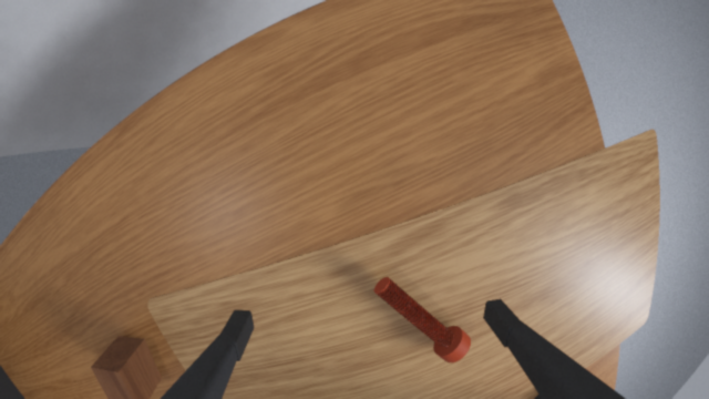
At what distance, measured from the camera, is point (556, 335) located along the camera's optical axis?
276mm

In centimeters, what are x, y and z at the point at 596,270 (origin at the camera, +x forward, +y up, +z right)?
(26.5, -7.7, 26.1)

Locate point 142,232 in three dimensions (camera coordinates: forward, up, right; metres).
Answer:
(0.217, -0.027, -0.173)

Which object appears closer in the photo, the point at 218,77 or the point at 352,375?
the point at 218,77

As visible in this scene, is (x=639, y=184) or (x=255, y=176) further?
(x=639, y=184)

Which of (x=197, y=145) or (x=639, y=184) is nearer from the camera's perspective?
(x=197, y=145)

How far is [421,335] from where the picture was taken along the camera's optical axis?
0.836ft

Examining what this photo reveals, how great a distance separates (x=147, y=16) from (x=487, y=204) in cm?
59.2

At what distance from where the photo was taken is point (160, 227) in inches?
8.58

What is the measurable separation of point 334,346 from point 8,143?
30.66 inches

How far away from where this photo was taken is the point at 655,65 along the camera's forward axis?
1.16 metres

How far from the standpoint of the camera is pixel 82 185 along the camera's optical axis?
0.668 ft

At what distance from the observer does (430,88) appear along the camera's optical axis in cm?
21.7

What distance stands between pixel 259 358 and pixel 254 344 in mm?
17

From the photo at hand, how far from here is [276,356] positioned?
247 mm

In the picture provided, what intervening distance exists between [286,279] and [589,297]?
320mm

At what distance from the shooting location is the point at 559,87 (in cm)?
22.5
